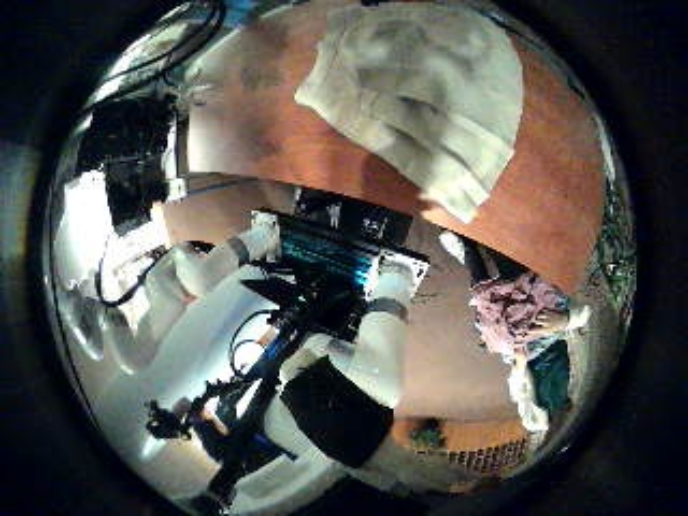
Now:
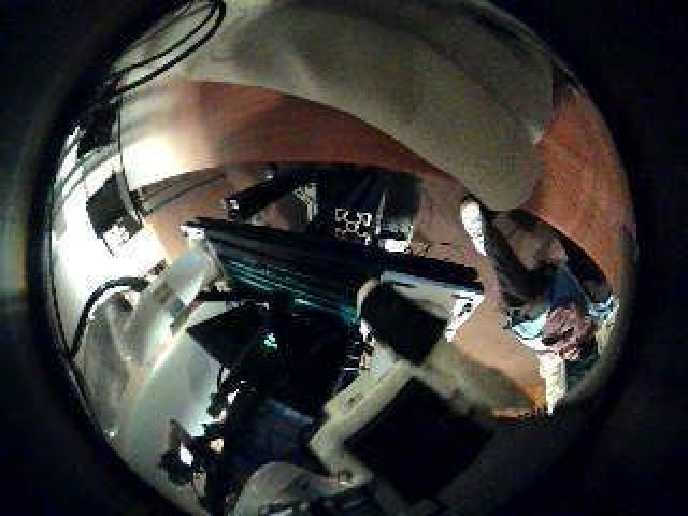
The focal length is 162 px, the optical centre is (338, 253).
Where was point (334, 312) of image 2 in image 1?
[351, 277]
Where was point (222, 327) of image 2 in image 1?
[266, 285]
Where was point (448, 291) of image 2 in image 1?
[411, 260]
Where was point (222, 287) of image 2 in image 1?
[271, 259]
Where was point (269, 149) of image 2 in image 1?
[357, 195]
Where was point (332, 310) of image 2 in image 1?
[350, 275]
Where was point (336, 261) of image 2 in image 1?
[362, 242]
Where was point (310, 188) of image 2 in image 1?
[337, 206]
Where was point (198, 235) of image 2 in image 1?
[271, 218]
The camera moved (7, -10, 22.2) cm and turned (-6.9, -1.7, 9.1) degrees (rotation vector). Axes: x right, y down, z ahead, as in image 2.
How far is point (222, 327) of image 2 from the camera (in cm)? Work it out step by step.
In image 1: (266, 285)
Lens distortion: too large to triangulate
Depth ≈ 32.6 cm
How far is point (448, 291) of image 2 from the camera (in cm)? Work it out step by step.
In image 1: (411, 260)
Lens distortion: too large to triangulate
Depth ≈ 15.7 cm
